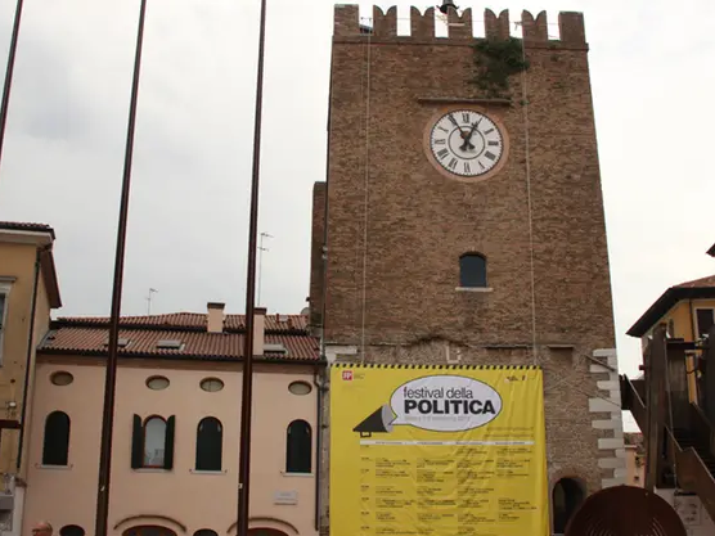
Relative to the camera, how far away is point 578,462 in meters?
24.9

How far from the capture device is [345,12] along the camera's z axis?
93.4 feet

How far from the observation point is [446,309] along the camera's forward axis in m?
26.1

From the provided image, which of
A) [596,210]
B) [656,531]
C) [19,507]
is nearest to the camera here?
[656,531]

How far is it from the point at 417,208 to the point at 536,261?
11.1ft

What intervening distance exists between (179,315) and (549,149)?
1191cm

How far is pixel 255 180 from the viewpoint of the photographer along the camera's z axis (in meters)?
17.3

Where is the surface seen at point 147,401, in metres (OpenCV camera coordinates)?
(-5.09, 3.23, 24.67)

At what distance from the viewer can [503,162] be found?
27.3 metres

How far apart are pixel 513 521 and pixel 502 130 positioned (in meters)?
10.3

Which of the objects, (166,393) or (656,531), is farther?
(166,393)

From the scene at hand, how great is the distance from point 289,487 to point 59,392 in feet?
19.5

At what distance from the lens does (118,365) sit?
2471 centimetres

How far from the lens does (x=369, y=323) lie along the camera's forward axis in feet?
84.7

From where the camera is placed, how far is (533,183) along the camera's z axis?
2716cm

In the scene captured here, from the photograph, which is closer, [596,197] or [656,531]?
[656,531]

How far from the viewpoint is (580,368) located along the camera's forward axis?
25646 mm

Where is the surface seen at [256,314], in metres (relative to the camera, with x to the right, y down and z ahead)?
(-2.65, 1.21, 26.80)

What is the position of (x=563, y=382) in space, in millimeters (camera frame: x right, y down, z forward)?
(5117, 2837, 25470)

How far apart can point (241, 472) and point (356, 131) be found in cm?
1380

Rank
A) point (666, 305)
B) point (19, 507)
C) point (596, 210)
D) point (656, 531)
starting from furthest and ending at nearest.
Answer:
point (666, 305) > point (596, 210) > point (19, 507) > point (656, 531)

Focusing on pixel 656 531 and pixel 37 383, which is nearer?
pixel 656 531

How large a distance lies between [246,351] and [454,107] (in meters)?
13.9
